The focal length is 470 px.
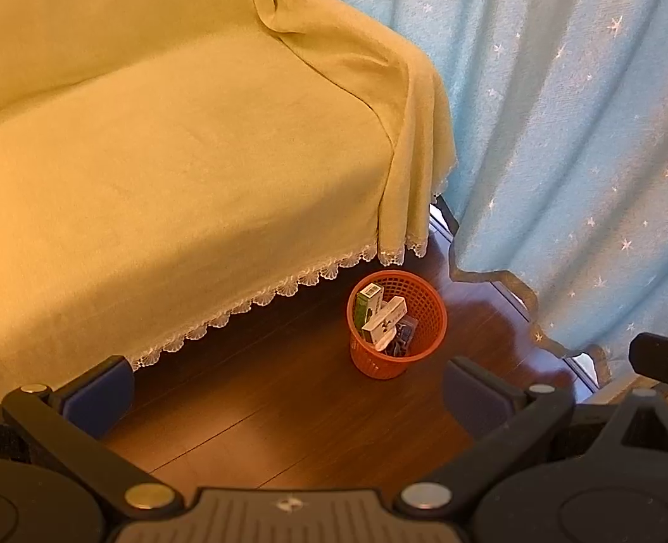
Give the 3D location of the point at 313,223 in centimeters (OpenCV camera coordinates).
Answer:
(-3.8, -8.6, 85.4)

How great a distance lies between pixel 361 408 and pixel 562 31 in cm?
86.4

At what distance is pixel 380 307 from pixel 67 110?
760 millimetres

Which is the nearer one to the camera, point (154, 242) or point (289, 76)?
point (154, 242)

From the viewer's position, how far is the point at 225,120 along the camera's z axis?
0.81m

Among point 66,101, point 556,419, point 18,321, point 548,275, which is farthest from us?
point 548,275

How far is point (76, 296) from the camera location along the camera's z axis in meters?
0.59

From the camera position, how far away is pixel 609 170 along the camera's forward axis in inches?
30.32

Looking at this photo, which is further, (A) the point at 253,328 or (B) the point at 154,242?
(A) the point at 253,328

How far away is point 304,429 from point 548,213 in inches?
27.68

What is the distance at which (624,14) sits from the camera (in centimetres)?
54.1

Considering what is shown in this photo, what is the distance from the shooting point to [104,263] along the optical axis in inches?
24.32

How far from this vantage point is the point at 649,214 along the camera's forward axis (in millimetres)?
715

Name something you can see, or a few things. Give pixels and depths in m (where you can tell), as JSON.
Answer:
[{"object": "small orange mesh basket", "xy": [418, 344]}, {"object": "green-and-white box", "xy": [369, 301], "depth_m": 0.958}, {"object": "pale yellow cover", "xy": [80, 148], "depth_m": 0.712}]

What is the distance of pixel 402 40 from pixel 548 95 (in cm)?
28.3

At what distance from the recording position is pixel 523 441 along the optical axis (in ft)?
0.25

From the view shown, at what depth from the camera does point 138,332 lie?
0.71 meters

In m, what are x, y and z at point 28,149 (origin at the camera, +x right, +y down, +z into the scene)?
(-0.540, -0.216, 0.687)
